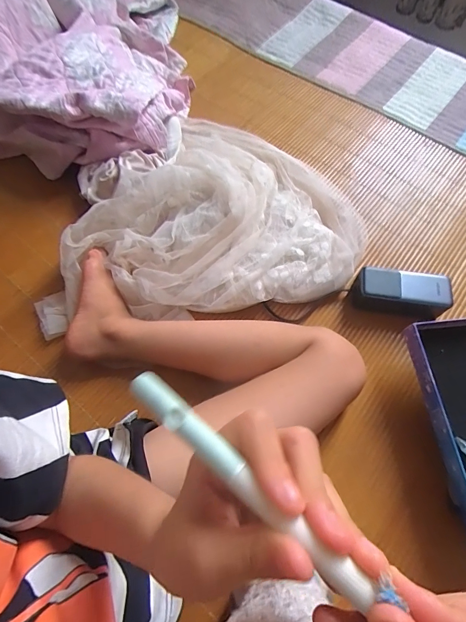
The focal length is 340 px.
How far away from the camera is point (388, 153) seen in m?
0.677

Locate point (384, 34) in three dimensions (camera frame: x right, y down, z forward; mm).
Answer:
(365, -666, 816)

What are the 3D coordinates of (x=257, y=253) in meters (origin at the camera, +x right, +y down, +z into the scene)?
(0.039, -0.092, 0.538)

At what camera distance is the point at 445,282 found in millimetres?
492

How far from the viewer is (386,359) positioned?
1.668 feet

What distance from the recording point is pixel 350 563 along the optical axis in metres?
0.109

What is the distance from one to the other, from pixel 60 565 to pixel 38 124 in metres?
0.666

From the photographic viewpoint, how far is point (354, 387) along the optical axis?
0.425 m

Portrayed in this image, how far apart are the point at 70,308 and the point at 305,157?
1.724ft

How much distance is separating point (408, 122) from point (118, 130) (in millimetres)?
593

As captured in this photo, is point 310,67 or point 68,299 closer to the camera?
point 68,299

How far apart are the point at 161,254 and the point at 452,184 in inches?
21.84

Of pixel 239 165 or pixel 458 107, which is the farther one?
pixel 458 107

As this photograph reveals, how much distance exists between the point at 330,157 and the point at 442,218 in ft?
0.778

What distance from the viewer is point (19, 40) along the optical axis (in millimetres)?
760

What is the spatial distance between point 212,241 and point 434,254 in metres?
0.392

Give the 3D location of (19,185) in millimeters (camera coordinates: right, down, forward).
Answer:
(-436, -256, 689)

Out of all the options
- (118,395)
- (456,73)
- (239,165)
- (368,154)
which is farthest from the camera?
(456,73)

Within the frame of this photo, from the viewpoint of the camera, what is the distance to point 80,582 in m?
0.251

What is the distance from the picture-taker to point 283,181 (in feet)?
2.029

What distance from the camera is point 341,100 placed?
0.742m

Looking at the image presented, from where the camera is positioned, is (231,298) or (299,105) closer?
(231,298)

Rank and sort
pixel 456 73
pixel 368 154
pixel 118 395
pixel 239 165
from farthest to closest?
pixel 456 73
pixel 368 154
pixel 239 165
pixel 118 395
